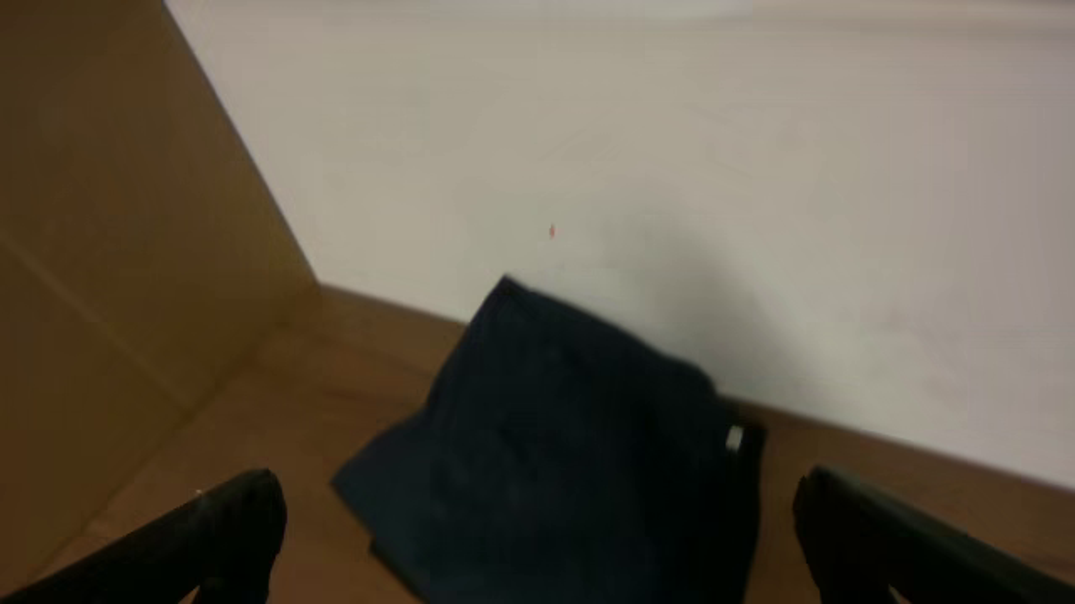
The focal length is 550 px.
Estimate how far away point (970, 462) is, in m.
0.477
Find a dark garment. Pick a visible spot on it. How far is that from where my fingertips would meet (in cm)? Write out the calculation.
Where the fingertips would meet: pixel (535, 495), depth ≈ 9.5 cm
Dark garment: pixel (558, 489), depth ≈ 42.7 cm
Forward = object depth − fingertip depth = 42.7 − 9.5 = 33.2 cm
Right of the fingertips ≈ 1.4 cm
Down from the fingertips ≈ 11.2 cm
Straight-line distance = √(forward² + right² + down²) = √(33.2² + 1.4² + 11.2²) = 35.1 cm
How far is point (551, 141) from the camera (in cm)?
41.6
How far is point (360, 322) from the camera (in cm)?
66.3
